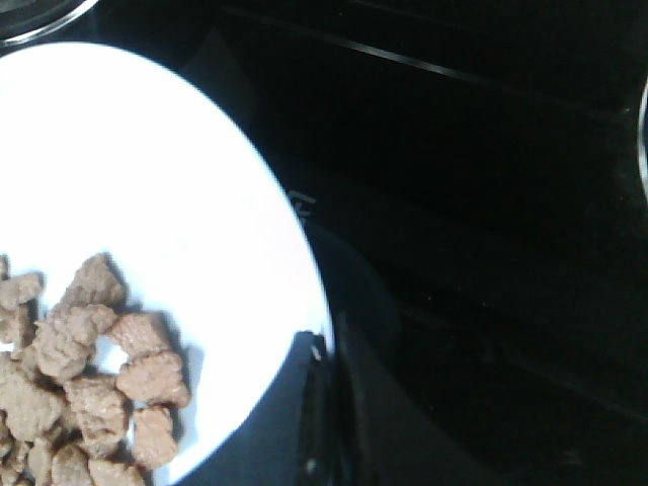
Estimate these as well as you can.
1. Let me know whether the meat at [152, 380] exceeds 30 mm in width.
No.
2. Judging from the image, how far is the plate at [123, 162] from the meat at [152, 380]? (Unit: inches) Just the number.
2.5
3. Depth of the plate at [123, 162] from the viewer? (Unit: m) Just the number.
0.149
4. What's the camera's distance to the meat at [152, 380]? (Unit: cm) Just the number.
14.6
